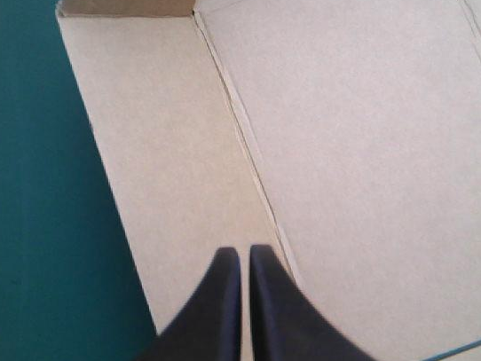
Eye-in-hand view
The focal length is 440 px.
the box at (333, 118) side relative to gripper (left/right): right
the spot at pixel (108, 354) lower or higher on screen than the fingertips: lower
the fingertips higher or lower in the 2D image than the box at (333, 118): lower
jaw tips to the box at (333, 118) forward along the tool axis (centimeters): 19.2
